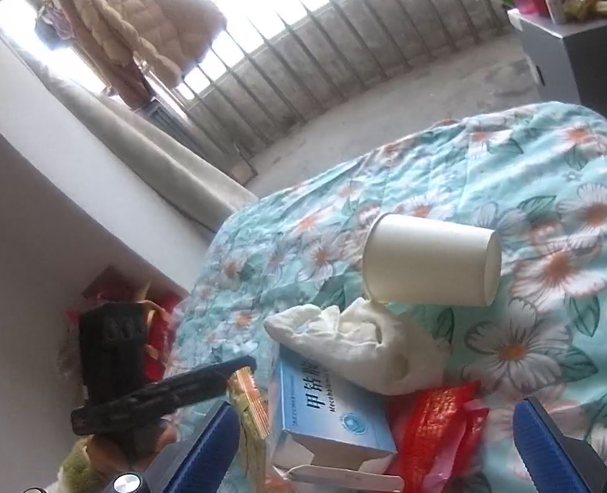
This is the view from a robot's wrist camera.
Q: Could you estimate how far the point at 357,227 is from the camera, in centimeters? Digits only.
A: 39.4
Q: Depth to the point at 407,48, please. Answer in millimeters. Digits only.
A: 2001
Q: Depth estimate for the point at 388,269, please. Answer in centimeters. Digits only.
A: 26.0
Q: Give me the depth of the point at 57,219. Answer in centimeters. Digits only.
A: 118.7
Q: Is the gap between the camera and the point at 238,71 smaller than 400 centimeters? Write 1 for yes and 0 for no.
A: 1
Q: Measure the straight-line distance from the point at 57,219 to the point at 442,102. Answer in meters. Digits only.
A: 1.668
